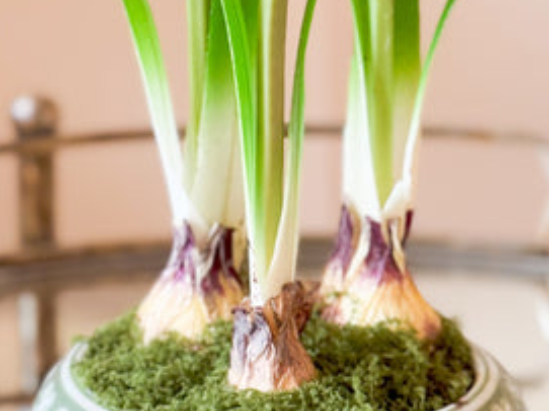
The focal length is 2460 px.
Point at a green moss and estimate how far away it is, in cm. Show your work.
Pixel: (319, 407)
Edge pixels: (75, 375), (473, 379)
Size in pixels = sqrt((473 - 75)**2 + (379 - 375)**2) = 398 px
Real size ~ 13.6 cm
Distance from the camera = focal length * real size / size in pixels = 2460 * 13.6 / 398 = 84.1 cm
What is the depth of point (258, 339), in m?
0.818
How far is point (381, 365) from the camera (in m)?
0.843
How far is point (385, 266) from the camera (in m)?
0.892
